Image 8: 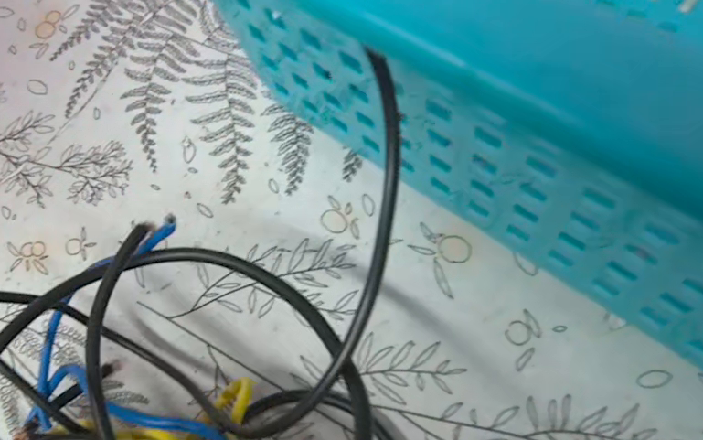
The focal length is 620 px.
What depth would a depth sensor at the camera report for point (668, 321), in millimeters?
I'd estimate 153 millimetres.
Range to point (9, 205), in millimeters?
The depth is 190 millimetres.
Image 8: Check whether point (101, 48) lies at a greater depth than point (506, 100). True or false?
true
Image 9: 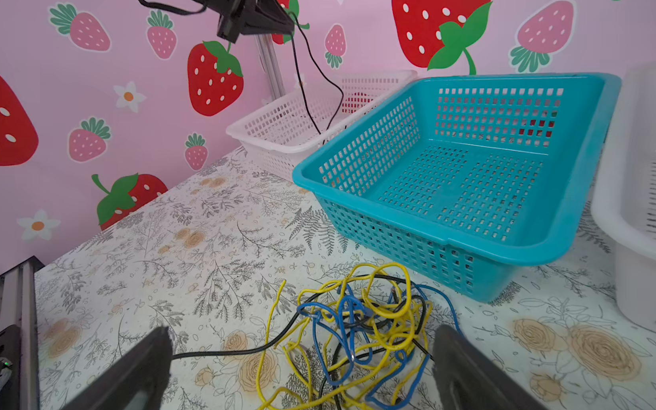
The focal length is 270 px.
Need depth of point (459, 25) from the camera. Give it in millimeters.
It's 489 millimetres away.
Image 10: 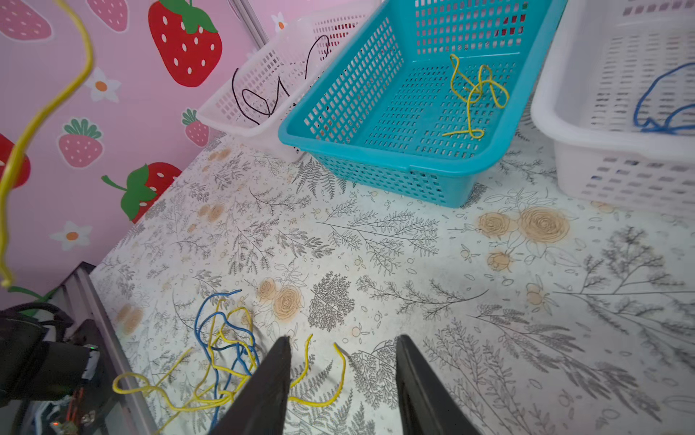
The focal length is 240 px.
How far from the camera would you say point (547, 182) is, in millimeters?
It's 256 millimetres away.
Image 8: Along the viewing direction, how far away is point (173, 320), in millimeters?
Close to 173 millimetres.
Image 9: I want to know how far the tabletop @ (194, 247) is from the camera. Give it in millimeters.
430 millimetres or so.
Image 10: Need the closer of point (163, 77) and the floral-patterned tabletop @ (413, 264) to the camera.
The floral-patterned tabletop @ (413, 264) is nearer.
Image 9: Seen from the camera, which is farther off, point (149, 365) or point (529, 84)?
Point (529, 84) is the more distant one.
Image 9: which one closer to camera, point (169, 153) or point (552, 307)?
That's point (552, 307).
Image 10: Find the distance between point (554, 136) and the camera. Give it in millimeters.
It's about 168 millimetres away.
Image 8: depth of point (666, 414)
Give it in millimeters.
The camera is 167 millimetres from point (666, 414).
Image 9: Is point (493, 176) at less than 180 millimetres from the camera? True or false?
false
